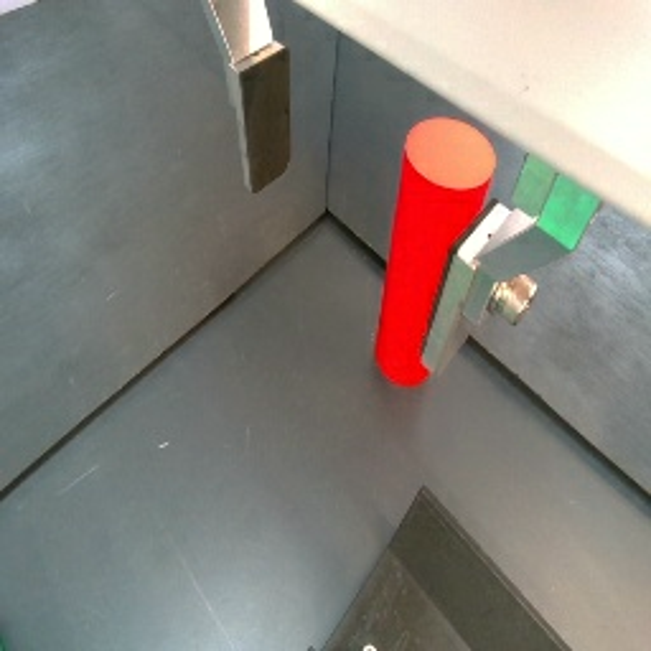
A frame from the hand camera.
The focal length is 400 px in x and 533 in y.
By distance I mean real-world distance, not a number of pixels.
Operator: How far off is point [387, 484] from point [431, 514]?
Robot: The Euclidean distance from point [431, 514] to point [387, 484] measures 4.7 centimetres.
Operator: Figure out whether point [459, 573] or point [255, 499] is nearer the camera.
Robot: Looking at point [255, 499] and point [459, 573], what sits nearer the lens is point [459, 573].
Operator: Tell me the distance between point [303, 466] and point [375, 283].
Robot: The 3D distance between point [303, 466] and point [375, 283] comes to 15.0 centimetres.
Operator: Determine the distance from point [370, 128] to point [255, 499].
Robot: The estimated distance from point [255, 499] to point [370, 128] is 26.9 centimetres.
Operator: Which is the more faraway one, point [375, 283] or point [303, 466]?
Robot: Of point [375, 283] and point [303, 466], the one sitting further away is point [375, 283].
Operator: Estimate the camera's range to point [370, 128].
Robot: The scene depth at point [370, 128] is 37.7 centimetres.
